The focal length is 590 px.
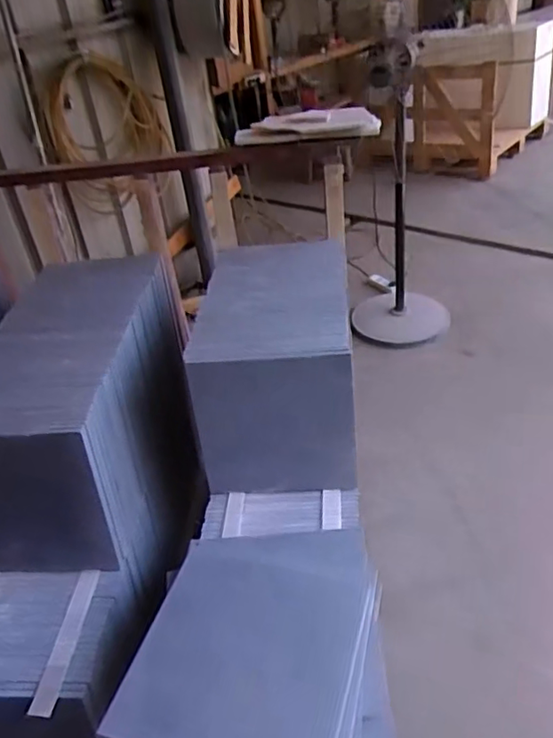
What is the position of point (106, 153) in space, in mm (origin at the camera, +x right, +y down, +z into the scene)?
(-722, -914, 2507)

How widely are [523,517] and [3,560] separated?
4.478ft

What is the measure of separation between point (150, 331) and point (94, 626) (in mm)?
640

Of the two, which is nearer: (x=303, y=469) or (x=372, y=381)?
(x=303, y=469)

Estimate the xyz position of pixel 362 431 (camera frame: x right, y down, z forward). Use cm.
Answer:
(30.0, 21.9, 206.6)

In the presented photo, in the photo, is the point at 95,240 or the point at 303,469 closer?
the point at 303,469

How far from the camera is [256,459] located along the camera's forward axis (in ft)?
3.945

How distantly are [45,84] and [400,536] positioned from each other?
206.4 centimetres

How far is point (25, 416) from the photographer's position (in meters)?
1.122

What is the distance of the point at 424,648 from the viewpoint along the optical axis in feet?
4.303

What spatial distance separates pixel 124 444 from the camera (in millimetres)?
1154

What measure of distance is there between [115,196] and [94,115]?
0.339 metres

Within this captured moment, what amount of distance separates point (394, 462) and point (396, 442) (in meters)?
0.122

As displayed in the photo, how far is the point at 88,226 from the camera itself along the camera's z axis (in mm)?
2530

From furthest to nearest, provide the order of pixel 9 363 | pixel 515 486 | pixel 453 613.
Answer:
pixel 515 486
pixel 453 613
pixel 9 363

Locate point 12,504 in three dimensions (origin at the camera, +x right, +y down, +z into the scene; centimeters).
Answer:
(-51.9, 26.7, 116.4)

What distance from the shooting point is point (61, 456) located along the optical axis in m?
1.191

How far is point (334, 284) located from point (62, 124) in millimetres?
1670

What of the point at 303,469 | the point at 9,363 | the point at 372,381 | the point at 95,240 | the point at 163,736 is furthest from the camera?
the point at 95,240

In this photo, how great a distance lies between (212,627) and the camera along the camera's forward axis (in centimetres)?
86.0

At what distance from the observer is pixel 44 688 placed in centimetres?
94.2

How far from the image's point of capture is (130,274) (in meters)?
1.352

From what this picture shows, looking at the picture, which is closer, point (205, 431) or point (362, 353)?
point (205, 431)
